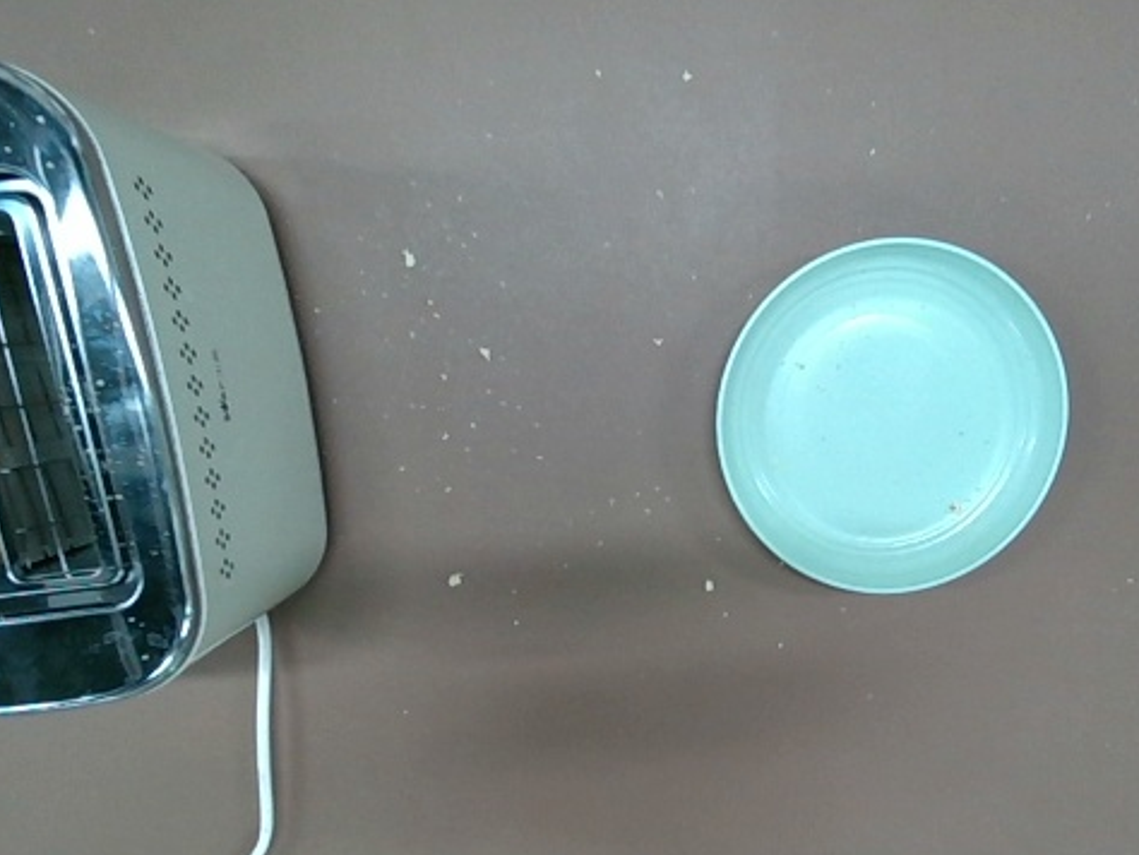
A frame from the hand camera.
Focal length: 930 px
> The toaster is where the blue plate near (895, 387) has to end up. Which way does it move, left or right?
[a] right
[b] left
b
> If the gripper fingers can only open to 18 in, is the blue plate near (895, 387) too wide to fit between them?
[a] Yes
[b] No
b
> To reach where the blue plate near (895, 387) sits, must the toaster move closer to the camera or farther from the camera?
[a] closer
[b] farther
b
